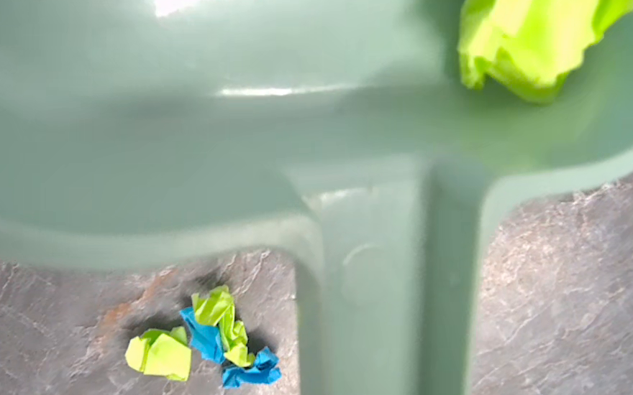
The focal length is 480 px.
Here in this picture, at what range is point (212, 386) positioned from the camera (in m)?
0.22

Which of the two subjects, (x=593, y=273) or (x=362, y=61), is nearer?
(x=362, y=61)

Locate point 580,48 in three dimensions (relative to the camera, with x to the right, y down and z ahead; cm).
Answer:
(4.9, -2.6, 9.0)

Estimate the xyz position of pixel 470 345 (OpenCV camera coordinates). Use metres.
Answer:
(0.024, 0.022, 0.077)

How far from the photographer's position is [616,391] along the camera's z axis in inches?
9.29

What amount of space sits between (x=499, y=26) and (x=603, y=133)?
0.98 inches

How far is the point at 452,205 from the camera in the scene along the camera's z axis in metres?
0.07

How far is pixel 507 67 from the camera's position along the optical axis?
9.1cm

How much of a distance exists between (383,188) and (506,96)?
3.9 cm

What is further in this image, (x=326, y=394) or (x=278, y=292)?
(x=278, y=292)

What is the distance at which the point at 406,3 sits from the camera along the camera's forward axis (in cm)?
9.1

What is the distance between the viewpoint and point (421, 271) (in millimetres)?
80

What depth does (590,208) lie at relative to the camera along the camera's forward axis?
21.8cm

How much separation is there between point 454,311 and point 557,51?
1.90 inches

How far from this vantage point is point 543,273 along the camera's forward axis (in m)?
0.22

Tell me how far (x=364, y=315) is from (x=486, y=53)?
0.164 ft

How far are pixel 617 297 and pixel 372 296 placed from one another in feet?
0.66

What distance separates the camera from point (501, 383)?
230mm

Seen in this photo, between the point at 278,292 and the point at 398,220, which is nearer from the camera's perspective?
the point at 398,220

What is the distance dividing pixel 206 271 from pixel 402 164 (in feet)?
0.50

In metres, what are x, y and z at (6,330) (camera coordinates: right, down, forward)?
(-0.135, 0.054, 0.209)
